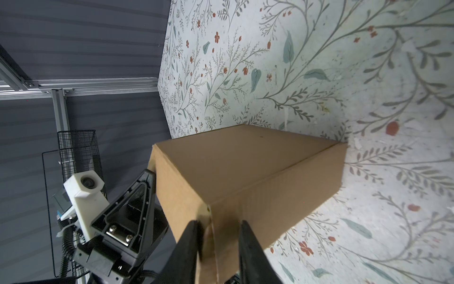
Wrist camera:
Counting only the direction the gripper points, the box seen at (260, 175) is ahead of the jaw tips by 2.2 centimeters.
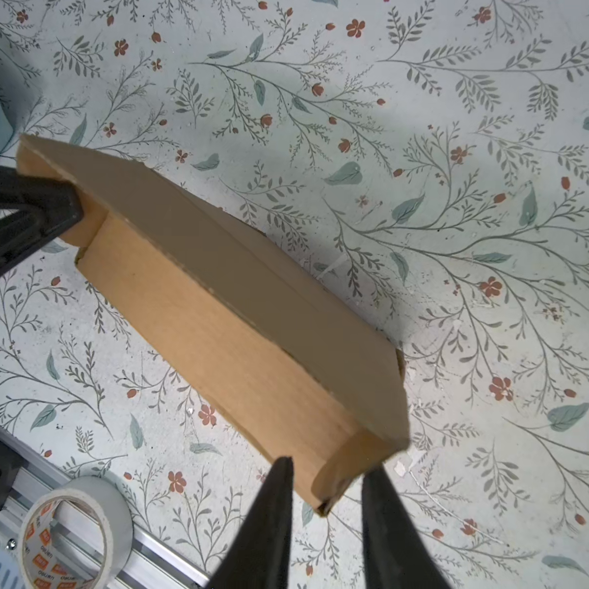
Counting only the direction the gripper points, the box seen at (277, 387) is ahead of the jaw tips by 3.9 centimeters.
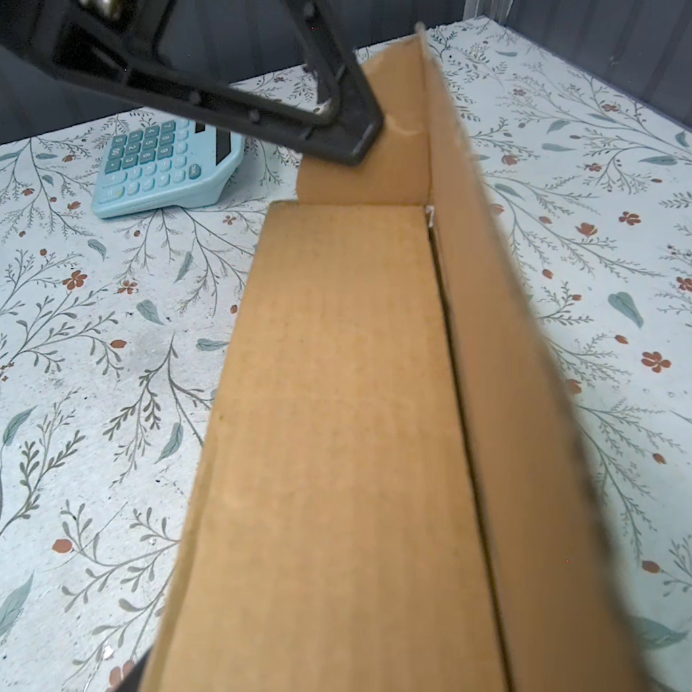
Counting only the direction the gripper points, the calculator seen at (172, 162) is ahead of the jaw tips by 38.0 centimeters.
